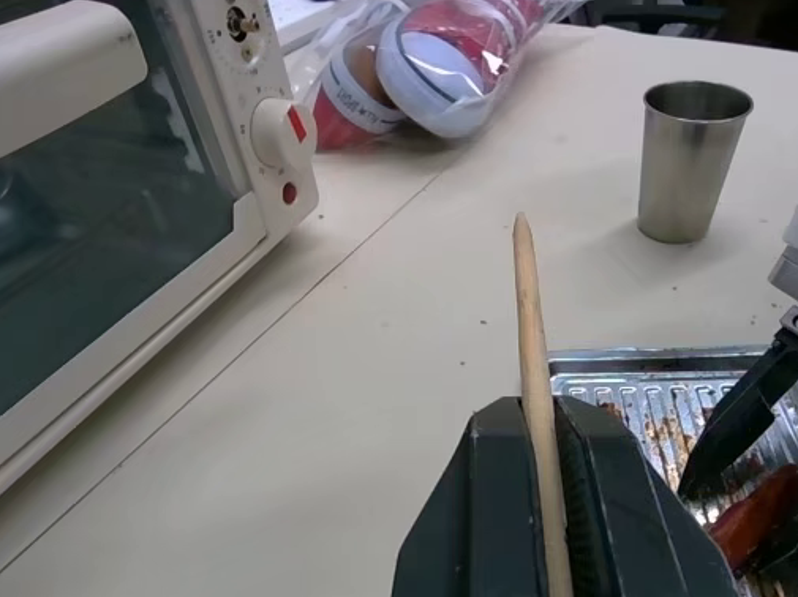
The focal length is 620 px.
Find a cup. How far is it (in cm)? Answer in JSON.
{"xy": [677, 157], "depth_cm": 36.2}
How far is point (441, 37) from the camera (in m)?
0.47
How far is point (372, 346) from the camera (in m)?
0.34
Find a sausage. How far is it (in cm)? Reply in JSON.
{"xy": [748, 523], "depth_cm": 23.4}
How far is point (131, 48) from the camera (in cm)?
22.6
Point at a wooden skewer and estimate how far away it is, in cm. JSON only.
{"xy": [536, 397], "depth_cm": 9.5}
